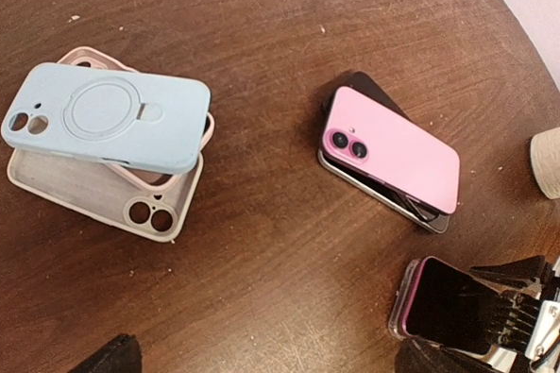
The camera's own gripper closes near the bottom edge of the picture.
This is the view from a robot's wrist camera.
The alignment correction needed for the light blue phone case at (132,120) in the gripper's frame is 0.09 meters left and 0.05 meters up.
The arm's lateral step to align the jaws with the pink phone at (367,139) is 0.08 meters right.
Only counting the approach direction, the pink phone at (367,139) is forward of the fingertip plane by 0.18 meters.
